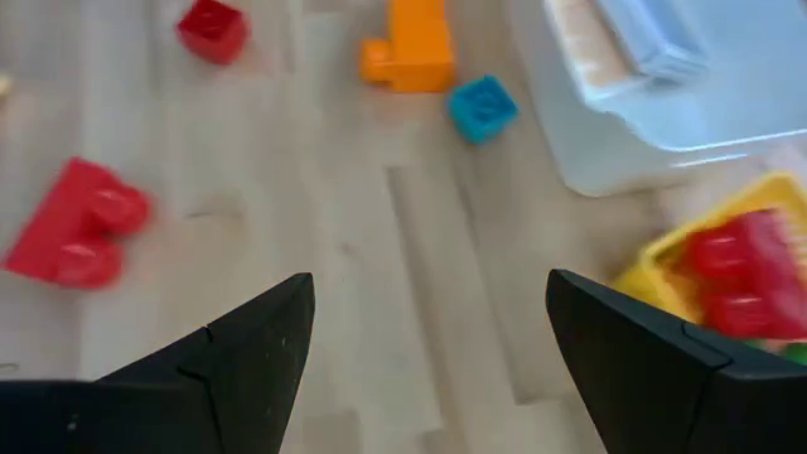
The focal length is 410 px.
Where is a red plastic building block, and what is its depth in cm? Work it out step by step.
Location: (66, 252)
Endpoints: (52, 281), (118, 178)
Span in the image = sqrt((118 - 52)**2 + (281 - 178)**2) = 122 px
True span ~ 5.9 cm
Depth = focal length * true span / span in the image = 410 * 5.9 / 122 = 19.8 cm
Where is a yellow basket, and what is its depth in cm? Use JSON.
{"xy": [651, 281], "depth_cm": 20.5}
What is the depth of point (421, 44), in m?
0.26
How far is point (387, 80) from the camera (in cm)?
27.1
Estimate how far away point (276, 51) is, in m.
0.28
